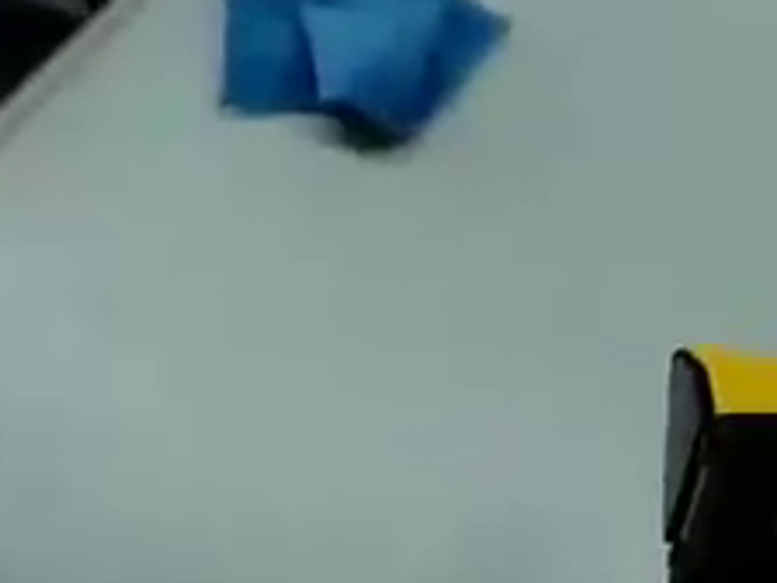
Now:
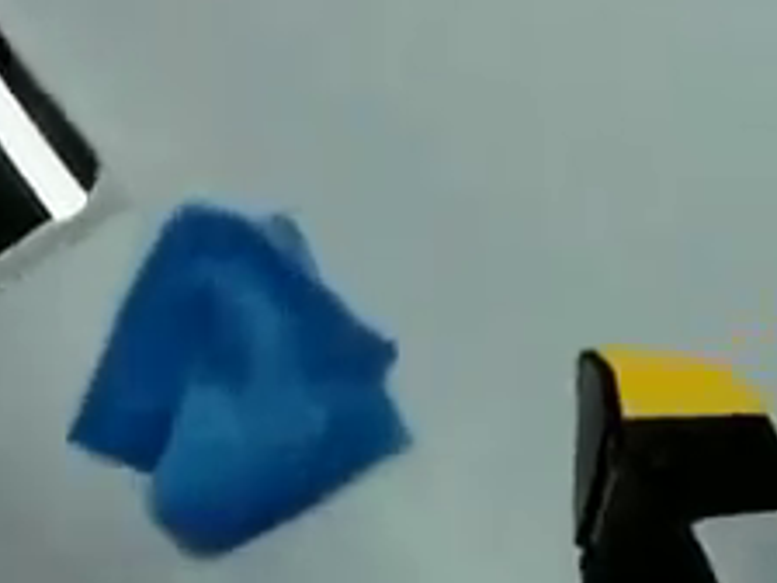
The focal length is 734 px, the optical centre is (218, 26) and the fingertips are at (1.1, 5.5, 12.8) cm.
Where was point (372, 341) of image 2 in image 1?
out of view
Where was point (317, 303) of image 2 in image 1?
out of view
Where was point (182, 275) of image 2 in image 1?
out of view
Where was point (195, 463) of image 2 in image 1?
[346, 53]
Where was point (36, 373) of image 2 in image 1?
[160, 81]
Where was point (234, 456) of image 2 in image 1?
[372, 46]
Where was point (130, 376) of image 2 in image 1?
[255, 29]
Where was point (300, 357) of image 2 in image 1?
out of view
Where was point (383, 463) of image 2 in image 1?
[487, 52]
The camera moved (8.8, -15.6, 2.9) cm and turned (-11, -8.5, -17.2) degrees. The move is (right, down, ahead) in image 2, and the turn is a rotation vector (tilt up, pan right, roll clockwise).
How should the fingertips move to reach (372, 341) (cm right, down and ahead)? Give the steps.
Same point in image 1: out of view, so can't triangulate
Depth by eye ≈ 22.8 cm
Right of the camera ≈ 5.2 cm
Down from the camera ≈ 10.7 cm
Offset = (right, down, depth) - fingertips = (5.2, 10.7, 22.8) - (1.1, 5.5, 12.8) = (4.1, 5.2, 10.0) cm
Between the fingers? no
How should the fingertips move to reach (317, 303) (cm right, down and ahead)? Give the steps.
Same point in image 1: out of view, so can't triangulate
Depth by eye ≈ 23.7 cm
Right of the camera ≈ 3.4 cm
Down from the camera ≈ 9.5 cm
Offset = (right, down, depth) - fingertips = (3.4, 9.5, 23.7) - (1.1, 5.5, 12.8) = (2.3, 4.0, 10.9) cm
Between the fingers? no
